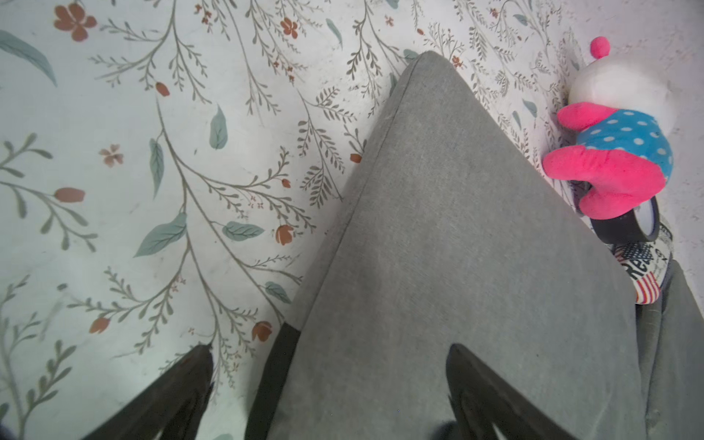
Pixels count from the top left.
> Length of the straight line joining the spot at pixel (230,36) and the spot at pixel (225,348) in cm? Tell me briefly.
Best guess: 19.0 cm.
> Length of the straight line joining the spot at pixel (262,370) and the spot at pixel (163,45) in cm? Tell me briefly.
Best guess: 19.8 cm.
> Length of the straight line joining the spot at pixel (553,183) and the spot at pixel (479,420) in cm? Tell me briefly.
Best guess: 35.4 cm.
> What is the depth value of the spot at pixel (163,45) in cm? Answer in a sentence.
Its depth is about 15.1 cm.
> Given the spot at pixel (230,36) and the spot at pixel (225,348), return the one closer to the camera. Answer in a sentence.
I'd say the spot at pixel (225,348).
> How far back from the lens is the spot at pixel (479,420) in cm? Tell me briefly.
Around 7.8 cm.
